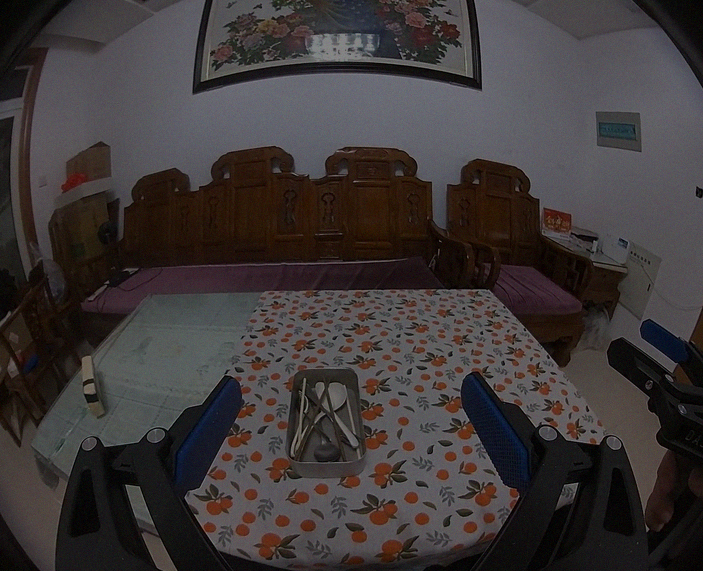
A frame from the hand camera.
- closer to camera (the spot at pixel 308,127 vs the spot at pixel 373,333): spot at pixel 373,333
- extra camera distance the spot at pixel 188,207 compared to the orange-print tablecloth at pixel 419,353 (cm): 82.6
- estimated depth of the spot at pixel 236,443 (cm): 39.3
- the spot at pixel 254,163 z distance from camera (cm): 142.2
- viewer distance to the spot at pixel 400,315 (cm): 80.2
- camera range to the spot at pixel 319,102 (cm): 132.9
